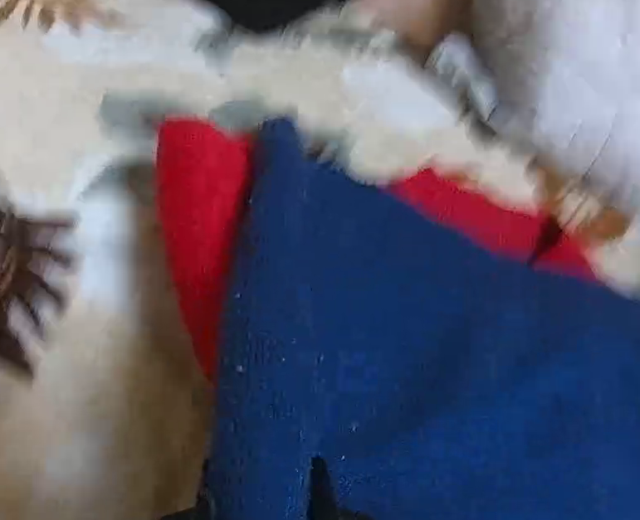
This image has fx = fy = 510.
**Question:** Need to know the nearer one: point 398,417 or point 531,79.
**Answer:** point 398,417

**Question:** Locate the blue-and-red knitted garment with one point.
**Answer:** 466,366

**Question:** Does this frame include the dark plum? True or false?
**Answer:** false

